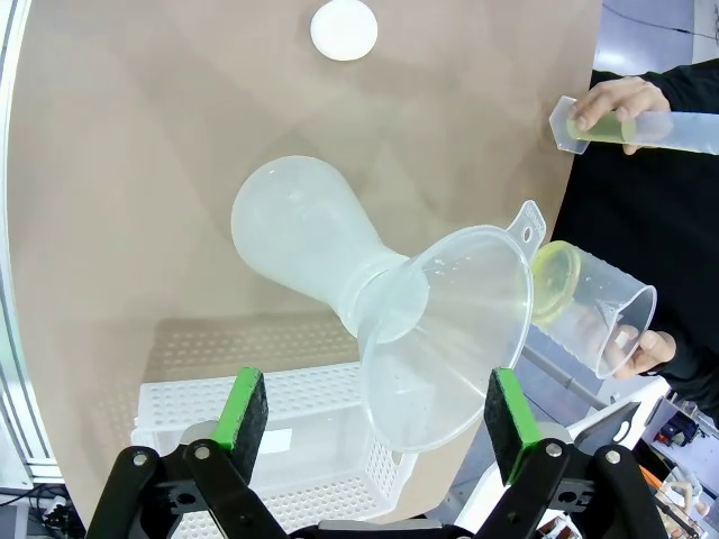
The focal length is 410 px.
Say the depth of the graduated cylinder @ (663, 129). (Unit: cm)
Approx. 27.1 cm
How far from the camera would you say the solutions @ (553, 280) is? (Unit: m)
Approx. 0.353 m
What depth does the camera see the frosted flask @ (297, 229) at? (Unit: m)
Approx. 0.238 m
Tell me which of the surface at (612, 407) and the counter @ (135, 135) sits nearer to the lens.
The counter @ (135, 135)
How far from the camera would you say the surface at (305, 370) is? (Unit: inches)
Approx. 15.8 in
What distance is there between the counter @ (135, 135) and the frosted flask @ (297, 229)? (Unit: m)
Approx. 0.148 m
